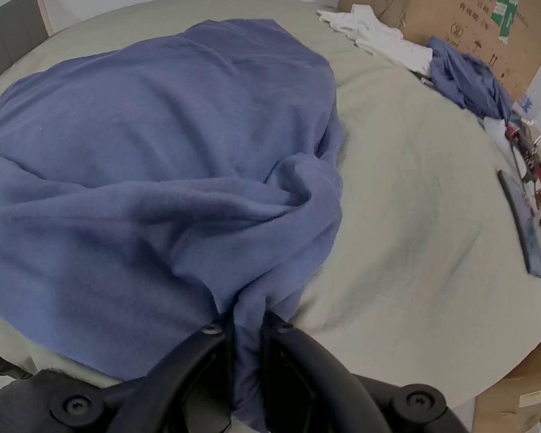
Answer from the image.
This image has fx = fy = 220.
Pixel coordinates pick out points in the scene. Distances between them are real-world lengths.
Operator: What's the spatial distance between pixel (327, 240) and pixel (129, 333)? Round it. Reply in plain English.
Robot: About 12 centimeters, straight-line.
Operator: How far is pixel (150, 135) away from pixel (166, 214)? Round it. Reply in plain English.
Robot: Close to 7 centimeters.
Operator: Which one is less deep in the scene, pixel (310, 34) or pixel (150, 135)? Reply in plain English.
Robot: Going with pixel (150, 135).
Operator: Tell me the distance from the viewpoint to pixel (327, 240). Round it. Reply in plain English.
Robot: Somewhere near 13 centimeters.
Operator: What is the distance between pixel (342, 60) and pixel (79, 189), measured point to point? Round it. Reply in plain English.
Robot: About 35 centimeters, straight-line.
Operator: From where this photo was taken, how far away is pixel (342, 60)? Round it. Reply in plain English.
Robot: About 27 centimeters from the camera.
Operator: Estimate the distance between the camera and pixel (79, 189). Round it. Reply in plain English.
Robot: I'd say 11 centimeters.
Operator: camera to pixel (166, 214) distance pls
Round it. Reply in plain English.
Robot: Its depth is about 11 centimeters.
